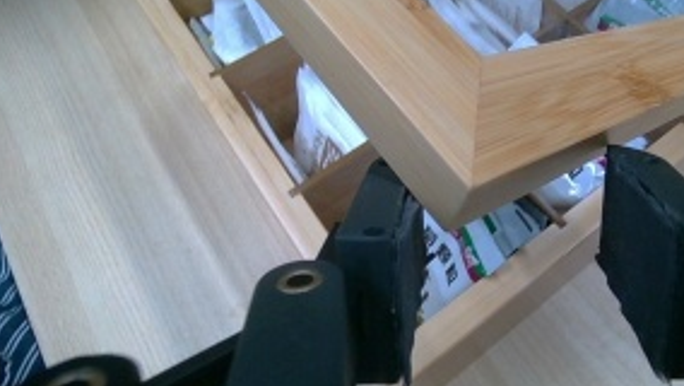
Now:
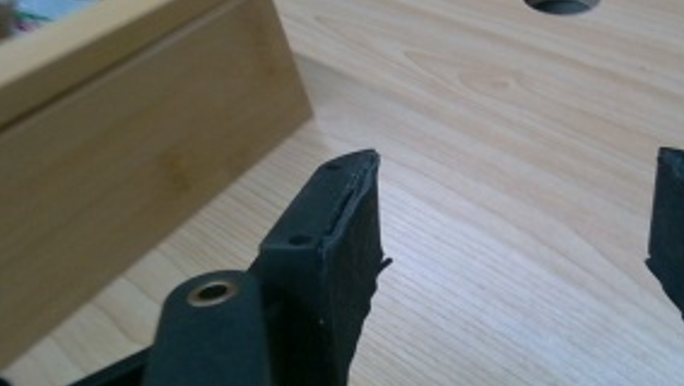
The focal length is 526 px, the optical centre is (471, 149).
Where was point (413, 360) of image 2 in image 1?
out of view
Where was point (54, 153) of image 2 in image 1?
hidden
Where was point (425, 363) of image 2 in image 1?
out of view
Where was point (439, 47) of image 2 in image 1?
out of view
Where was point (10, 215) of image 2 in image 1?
hidden
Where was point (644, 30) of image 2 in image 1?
out of view
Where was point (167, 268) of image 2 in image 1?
hidden
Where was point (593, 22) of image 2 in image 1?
out of view
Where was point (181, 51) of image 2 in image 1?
out of view
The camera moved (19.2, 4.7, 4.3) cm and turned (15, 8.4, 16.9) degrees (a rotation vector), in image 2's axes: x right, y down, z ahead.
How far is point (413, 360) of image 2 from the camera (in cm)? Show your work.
Match in image 1: out of view, so can't triangulate
Estimated depth: about 17.7 cm
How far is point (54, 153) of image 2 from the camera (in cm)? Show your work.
Match in image 1: hidden, so can't triangulate
Estimated depth: about 17.0 cm
